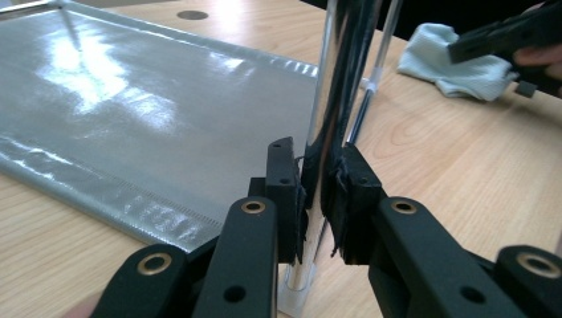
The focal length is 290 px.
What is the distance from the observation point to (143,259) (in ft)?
0.20

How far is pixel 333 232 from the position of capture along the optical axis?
0.09 meters

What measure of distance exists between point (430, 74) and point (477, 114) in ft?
0.26

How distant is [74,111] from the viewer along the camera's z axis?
0.24 m

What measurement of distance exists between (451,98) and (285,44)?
225 mm

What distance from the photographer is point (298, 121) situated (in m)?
0.27

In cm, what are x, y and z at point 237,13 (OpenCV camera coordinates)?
(-7.4, -24.9, 49.1)

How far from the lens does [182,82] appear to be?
0.30 m

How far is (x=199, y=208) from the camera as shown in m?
0.18

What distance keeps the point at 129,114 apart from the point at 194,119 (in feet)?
0.18

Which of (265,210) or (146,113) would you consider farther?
(146,113)

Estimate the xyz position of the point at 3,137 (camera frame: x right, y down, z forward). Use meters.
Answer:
(-0.207, -0.016, 0.213)

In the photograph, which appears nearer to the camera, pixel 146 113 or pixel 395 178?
pixel 395 178

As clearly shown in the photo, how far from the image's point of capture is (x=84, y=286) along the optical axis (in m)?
0.14

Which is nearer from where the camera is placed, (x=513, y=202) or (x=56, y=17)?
(x=513, y=202)

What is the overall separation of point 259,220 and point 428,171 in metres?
0.20

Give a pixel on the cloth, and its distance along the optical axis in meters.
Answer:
(449, 62), 0.342 meters

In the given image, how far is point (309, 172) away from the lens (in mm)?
89
